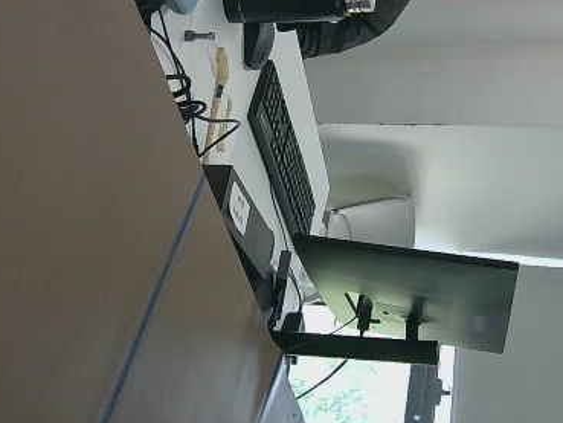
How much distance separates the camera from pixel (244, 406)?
0.953 m.
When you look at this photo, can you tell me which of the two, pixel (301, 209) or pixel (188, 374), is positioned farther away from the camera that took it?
Pixel (301, 209).
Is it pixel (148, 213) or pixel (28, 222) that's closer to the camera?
Pixel (28, 222).
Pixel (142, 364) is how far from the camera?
0.665 m.
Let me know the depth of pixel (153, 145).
0.668 m.
